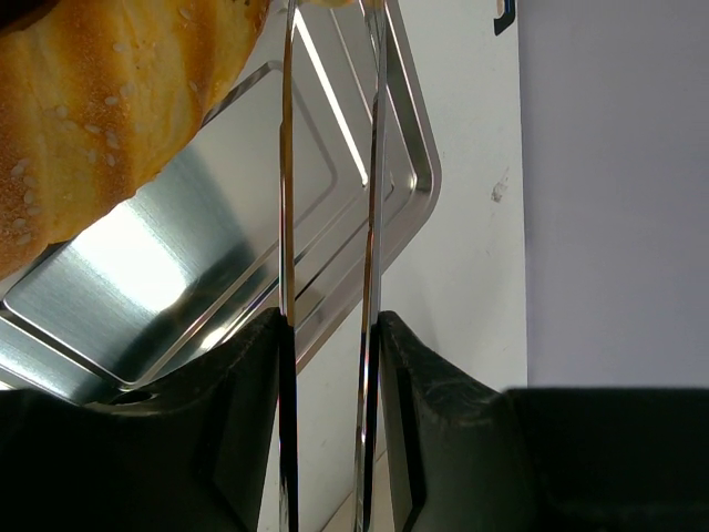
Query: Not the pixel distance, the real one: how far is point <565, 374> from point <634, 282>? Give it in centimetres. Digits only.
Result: 26.9
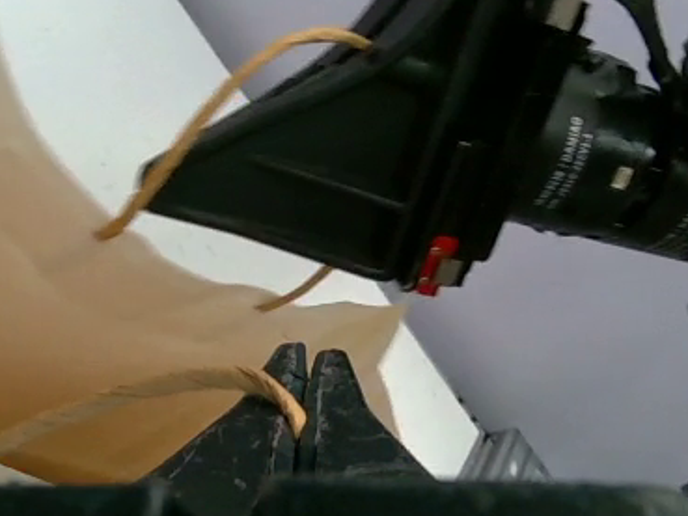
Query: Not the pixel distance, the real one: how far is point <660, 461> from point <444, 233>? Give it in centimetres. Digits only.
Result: 79.2
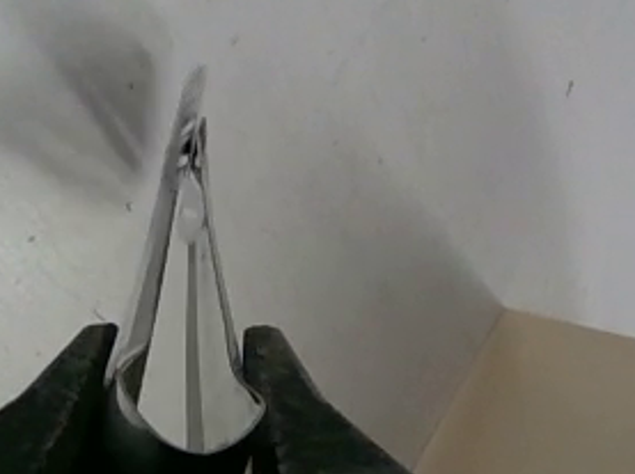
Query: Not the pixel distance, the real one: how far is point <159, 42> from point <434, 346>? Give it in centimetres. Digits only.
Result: 26.1
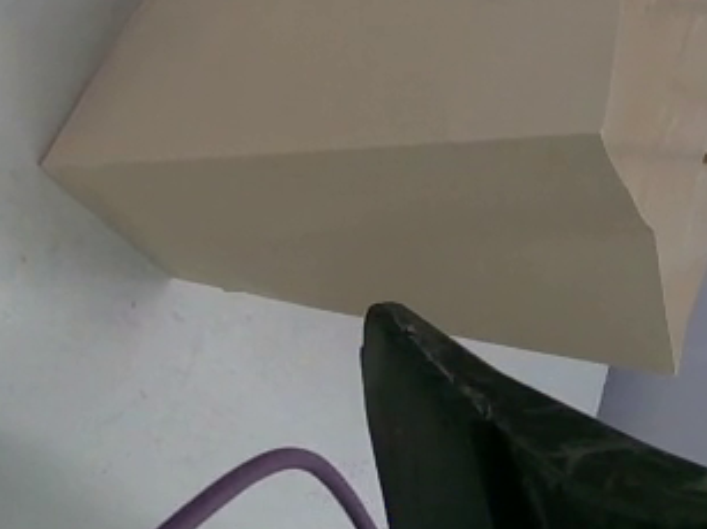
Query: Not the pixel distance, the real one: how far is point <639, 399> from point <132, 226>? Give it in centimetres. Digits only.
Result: 68.4
